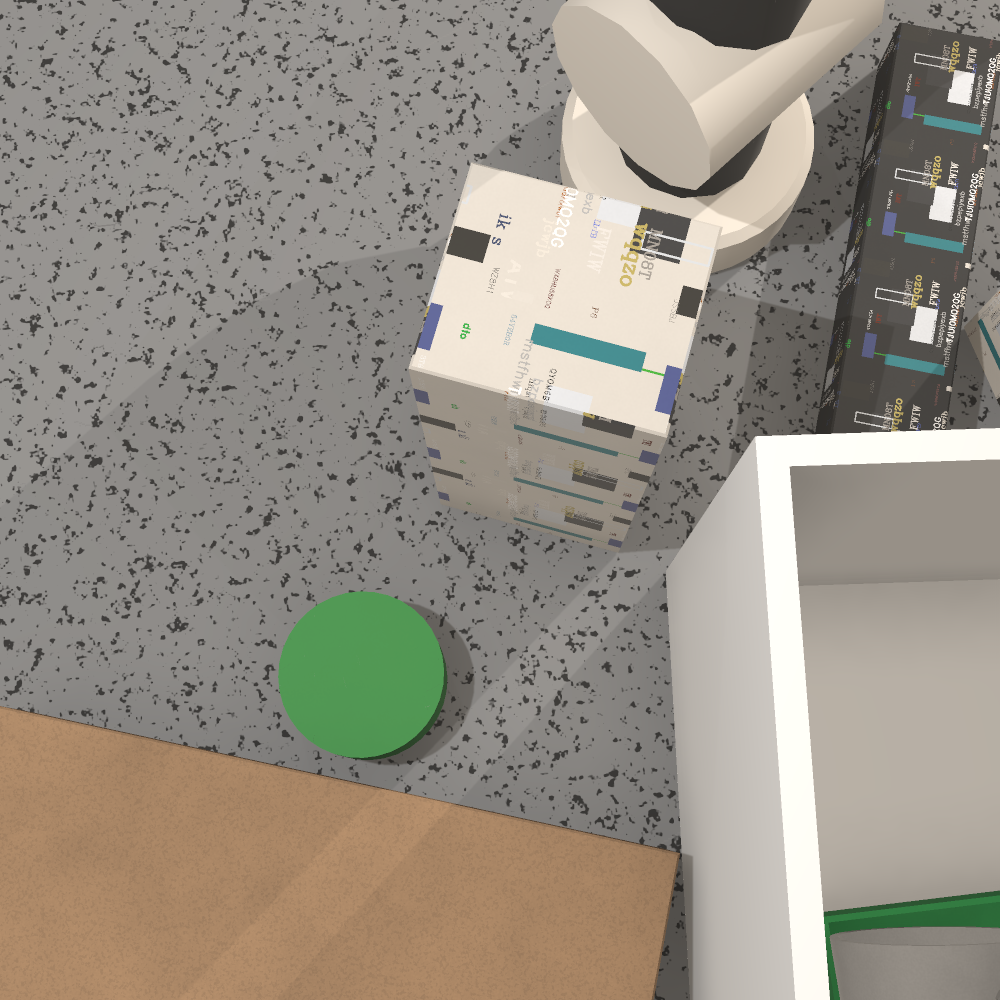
Q1. Distance from the cylinder at 362,676 to the box at 556,352?
A1. 191 mm.

Q2. Camera distance of the surface at 42,951?
A2. 511 mm.

Q3. Is it the case that the box at 556,352 lies farther from the camera than the surface at 689,812?
A3. No.

